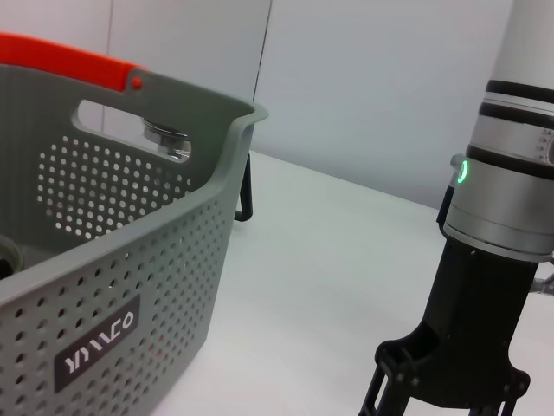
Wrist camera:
1. Report the depth value at pixel <31, 380>. In centimeters, please.
Approximately 21.0 cm.
2. Depth estimate for pixel <197, 246>, please. In centimeters, please.
32.1 cm.
3. What's the 3D distance pixel <197, 246> to pixel <31, 380>? In centimeters, please.
approx 13.0 cm
4. Find the depth of pixel <173, 325>. In centimeters, please.
32.3 cm, roughly.
5. how far is pixel <159, 141> from pixel <101, 87> in real life
In centimeters, please.
Estimated: 14.2 cm.
